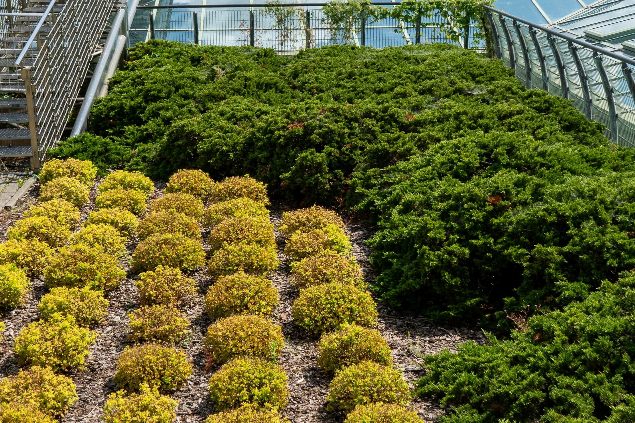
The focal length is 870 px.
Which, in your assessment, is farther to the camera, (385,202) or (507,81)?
(507,81)

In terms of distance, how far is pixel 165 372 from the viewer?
6.62 m

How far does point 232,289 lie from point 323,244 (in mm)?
1532

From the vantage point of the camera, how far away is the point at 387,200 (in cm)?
989

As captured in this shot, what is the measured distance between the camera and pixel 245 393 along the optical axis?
631 centimetres

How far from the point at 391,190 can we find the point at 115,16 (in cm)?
939

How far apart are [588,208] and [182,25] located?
1445 cm

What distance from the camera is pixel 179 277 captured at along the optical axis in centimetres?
832

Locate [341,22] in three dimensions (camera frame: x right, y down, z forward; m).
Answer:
(0.57, -4.46, 20.22)

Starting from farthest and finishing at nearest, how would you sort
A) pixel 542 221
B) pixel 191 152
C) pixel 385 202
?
pixel 191 152 > pixel 385 202 > pixel 542 221

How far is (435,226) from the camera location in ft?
27.6

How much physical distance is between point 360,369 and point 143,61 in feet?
37.4

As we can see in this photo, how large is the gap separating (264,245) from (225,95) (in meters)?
5.96

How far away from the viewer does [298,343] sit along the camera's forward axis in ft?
24.6

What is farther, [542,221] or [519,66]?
[519,66]

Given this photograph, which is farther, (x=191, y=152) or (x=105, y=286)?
(x=191, y=152)

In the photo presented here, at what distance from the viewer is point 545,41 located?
572 inches

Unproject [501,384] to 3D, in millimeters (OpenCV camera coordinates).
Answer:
(1249, 1162, 6106)

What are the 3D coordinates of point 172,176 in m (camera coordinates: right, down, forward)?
(-1.96, -0.48, 11.75)

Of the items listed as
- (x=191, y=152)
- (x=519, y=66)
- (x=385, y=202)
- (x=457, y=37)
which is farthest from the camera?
(x=457, y=37)

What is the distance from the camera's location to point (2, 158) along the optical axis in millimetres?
12890

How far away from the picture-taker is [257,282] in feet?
26.0

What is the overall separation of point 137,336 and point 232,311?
84cm
